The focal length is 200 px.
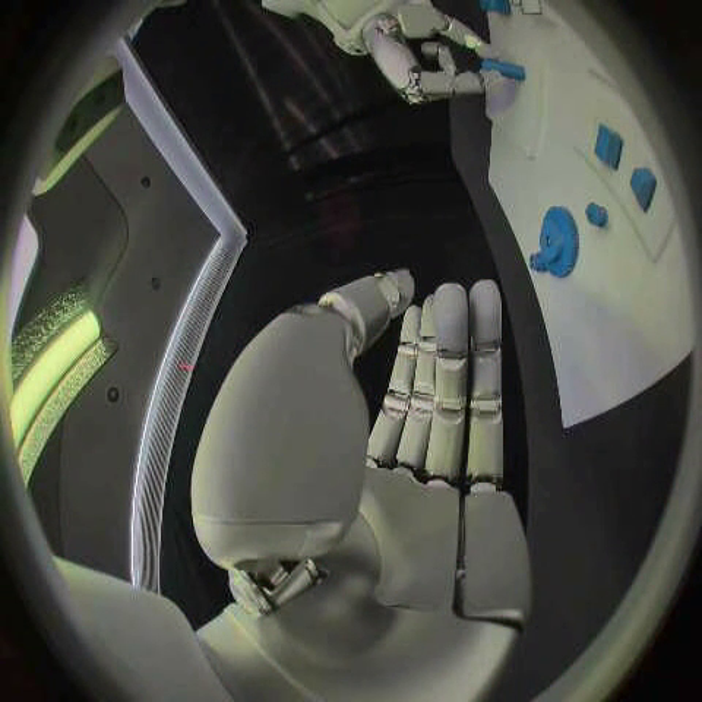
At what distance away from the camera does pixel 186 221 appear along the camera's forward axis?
98.2 cm

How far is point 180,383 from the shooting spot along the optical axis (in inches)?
35.44

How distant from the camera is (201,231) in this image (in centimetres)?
109.9

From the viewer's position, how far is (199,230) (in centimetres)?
108.6

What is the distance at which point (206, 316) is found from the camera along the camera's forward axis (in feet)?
3.590

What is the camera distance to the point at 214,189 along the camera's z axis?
105.2 cm

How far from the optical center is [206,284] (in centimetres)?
112.7
